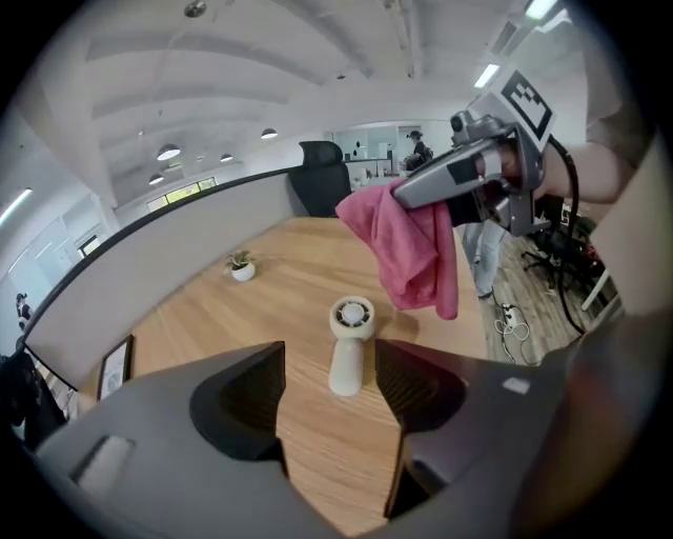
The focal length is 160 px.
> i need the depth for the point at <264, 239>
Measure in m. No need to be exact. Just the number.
0.63
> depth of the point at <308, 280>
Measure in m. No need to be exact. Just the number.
0.38
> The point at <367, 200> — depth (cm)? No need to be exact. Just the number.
15
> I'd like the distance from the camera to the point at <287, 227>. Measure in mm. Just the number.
703
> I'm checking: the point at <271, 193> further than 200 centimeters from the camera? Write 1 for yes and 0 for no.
0
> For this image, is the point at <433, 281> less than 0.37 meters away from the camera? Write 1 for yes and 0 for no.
1
